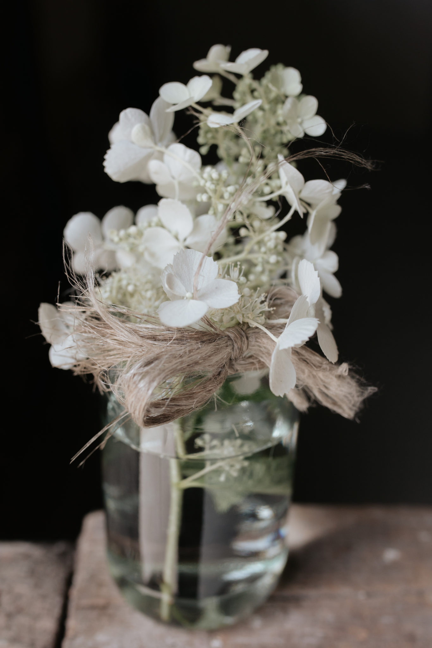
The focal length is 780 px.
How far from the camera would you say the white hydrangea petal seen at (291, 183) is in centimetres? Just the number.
28.7
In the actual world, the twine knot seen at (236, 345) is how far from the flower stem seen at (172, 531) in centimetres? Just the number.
10.2
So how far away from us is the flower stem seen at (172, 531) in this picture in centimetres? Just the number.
34.3
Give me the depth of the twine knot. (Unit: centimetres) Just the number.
28.9
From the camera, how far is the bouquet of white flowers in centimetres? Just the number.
29.0
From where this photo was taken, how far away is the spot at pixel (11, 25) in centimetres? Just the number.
38.5
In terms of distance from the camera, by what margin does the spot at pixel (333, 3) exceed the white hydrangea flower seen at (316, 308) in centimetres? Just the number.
9.1
